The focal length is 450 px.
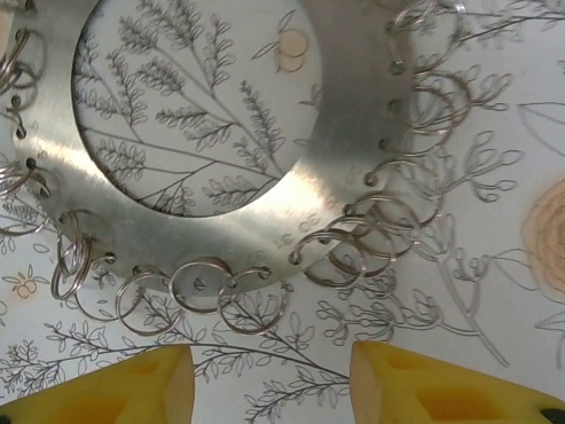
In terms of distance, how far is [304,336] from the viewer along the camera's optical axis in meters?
0.15

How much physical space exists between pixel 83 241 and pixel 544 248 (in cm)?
14.8

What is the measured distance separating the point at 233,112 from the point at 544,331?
0.12 meters

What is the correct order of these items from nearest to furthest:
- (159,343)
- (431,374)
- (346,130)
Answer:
(431,374) → (346,130) → (159,343)

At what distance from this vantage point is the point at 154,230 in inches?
6.02

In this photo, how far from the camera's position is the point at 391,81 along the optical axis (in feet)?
0.43

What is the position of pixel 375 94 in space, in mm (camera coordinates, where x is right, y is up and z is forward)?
(27, 35, 133)

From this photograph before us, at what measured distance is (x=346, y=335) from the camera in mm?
149

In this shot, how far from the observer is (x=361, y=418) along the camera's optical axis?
8.8 cm

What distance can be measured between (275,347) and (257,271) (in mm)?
29

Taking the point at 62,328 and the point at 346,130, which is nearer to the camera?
the point at 346,130

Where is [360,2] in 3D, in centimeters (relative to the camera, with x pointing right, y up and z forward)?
(2.4, 6.3, 13.3)

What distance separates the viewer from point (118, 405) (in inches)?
2.80

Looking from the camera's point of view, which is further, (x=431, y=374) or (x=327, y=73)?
(x=327, y=73)

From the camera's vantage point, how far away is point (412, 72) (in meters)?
0.13

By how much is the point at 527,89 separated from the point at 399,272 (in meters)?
0.07

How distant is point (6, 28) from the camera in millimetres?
154

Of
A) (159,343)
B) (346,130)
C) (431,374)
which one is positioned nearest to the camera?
(431,374)

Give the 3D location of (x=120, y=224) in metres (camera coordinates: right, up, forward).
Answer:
(-0.057, -0.004, 0.155)

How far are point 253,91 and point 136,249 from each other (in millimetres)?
68

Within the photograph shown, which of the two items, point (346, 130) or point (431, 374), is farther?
point (346, 130)

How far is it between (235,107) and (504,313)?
0.11 metres

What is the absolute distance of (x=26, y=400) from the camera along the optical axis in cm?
6.9
